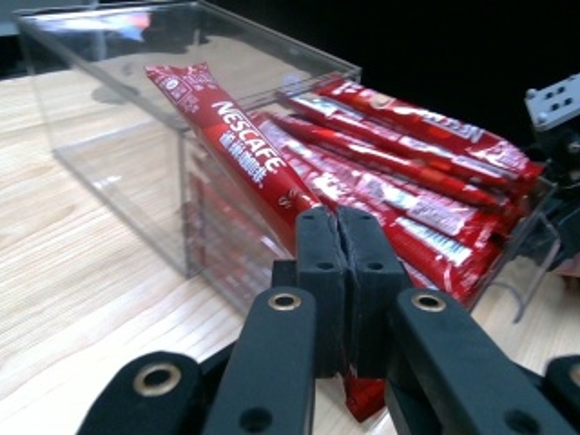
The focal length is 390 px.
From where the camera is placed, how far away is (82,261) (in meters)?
0.255

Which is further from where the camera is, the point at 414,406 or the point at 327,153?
the point at 327,153

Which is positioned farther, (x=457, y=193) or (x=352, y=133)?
(x=352, y=133)

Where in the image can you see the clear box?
(116, 136)

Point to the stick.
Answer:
[243,153]

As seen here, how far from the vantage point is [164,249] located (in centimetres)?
26.3

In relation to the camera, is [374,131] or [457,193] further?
[374,131]

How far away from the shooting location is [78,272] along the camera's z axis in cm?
24.8

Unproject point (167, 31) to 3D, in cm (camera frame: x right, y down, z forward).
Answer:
(-10.0, -15.2, 32.2)

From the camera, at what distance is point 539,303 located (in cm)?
28.5

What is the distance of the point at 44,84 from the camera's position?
0.927ft

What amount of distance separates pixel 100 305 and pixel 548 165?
0.318m

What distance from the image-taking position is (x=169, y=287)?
25.0cm

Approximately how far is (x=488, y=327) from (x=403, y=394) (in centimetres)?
22.5

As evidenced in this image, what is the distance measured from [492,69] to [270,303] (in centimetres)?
39.2

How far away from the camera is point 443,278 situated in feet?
0.516

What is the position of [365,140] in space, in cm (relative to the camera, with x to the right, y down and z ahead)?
(4.3, -4.4, 22.4)

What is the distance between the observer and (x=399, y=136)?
219 mm

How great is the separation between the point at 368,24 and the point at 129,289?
14.46 inches
